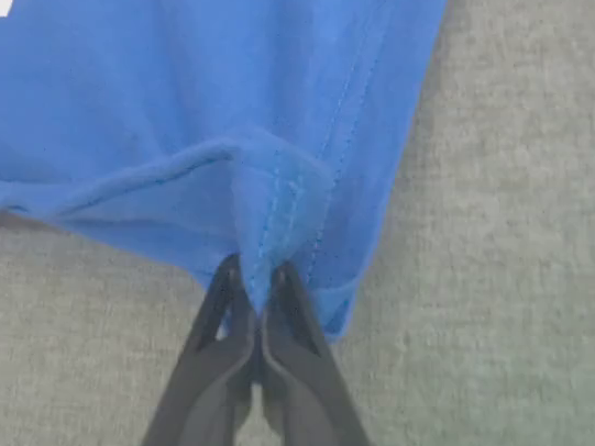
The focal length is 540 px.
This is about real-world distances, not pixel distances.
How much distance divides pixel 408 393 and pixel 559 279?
0.038 metres

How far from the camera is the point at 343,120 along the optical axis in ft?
0.431

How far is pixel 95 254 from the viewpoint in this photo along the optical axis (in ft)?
0.503

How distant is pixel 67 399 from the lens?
14.4cm

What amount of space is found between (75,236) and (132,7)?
7.9cm

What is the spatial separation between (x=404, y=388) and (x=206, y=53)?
100 mm

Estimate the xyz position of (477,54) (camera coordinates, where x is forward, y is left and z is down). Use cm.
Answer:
(13.5, -4.3, -4.0)

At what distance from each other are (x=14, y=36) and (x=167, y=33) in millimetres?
72

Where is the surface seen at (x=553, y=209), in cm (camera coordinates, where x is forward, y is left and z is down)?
(11.9, -5.3, -0.3)

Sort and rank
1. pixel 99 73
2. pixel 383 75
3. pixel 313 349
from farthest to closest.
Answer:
1. pixel 99 73
2. pixel 383 75
3. pixel 313 349

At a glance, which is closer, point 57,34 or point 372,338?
point 372,338

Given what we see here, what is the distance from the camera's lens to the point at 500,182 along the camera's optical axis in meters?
0.124

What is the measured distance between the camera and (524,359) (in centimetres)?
11.2

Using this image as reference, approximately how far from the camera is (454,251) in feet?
0.401

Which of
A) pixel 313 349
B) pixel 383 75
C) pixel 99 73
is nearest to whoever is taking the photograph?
pixel 313 349

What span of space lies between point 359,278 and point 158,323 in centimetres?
5.5

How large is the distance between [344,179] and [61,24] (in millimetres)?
125

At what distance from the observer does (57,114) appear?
168mm

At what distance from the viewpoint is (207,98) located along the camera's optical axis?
14.3 cm

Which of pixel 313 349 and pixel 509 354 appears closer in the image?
pixel 313 349

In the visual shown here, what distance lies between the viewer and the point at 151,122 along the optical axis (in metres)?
0.153

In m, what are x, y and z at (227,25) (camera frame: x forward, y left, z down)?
(0.151, 0.019, -0.055)
